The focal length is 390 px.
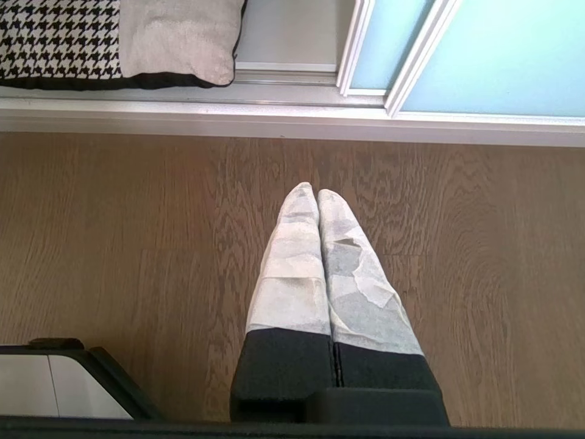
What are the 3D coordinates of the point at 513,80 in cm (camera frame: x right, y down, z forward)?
(34.7, -21.9, 62.8)

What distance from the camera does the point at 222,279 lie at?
71.8cm

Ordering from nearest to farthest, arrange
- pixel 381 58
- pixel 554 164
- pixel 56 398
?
pixel 56 398 → pixel 381 58 → pixel 554 164

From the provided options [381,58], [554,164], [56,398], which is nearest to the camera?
[56,398]

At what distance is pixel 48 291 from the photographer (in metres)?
0.692

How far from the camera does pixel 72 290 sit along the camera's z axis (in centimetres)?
69.5

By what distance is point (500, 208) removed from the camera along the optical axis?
783 mm

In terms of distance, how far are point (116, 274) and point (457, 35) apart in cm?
67.0

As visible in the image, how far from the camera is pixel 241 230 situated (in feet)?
2.440

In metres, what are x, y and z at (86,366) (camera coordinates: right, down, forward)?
(-0.232, 0.164, 0.428)

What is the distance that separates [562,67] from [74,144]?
0.863 m

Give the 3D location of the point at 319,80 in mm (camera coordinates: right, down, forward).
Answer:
(49, -263, 743)

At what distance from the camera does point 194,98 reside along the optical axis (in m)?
0.716

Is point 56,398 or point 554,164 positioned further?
point 554,164

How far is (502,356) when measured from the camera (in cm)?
72.1

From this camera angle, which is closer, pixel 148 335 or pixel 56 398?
pixel 56 398

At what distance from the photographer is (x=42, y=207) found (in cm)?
73.1

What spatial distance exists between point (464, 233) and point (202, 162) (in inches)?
20.81

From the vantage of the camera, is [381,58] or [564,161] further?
[564,161]

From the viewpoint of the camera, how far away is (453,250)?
29.82 inches

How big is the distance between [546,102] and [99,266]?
0.846 m

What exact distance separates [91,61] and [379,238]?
58.4cm

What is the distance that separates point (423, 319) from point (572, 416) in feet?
1.017
